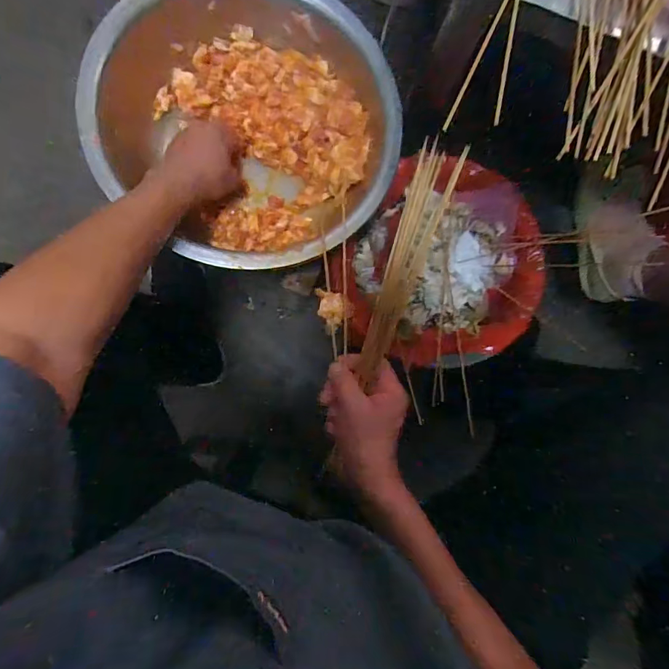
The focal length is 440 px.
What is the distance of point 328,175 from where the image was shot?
52.2 cm

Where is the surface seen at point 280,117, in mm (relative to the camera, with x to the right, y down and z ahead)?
(-64, -256, 522)

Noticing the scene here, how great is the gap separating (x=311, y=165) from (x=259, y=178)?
0.235 feet

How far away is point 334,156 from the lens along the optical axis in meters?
0.507

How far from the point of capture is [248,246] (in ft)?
1.680

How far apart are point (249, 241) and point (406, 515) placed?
33.7 centimetres

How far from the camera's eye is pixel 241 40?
0.517 m

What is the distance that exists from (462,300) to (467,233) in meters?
0.089

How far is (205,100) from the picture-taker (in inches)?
20.87

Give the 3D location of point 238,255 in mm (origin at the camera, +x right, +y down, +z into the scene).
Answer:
(-96, -79, 439)

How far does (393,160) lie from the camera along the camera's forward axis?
0.473 m

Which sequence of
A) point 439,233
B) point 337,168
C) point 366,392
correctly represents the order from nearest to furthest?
point 366,392
point 337,168
point 439,233

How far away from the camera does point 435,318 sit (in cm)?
59.3

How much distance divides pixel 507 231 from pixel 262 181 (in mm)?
324

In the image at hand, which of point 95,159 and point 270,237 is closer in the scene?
point 95,159

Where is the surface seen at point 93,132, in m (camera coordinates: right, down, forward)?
(-0.235, -0.197, 0.431)

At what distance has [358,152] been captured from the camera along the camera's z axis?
51.2cm

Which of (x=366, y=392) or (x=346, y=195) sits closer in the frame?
(x=366, y=392)

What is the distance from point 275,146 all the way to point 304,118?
47 millimetres

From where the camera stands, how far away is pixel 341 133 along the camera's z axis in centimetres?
51.9

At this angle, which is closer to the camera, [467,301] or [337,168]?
[337,168]

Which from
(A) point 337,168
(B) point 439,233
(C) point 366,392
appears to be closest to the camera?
(C) point 366,392

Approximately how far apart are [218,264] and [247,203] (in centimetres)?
14.7
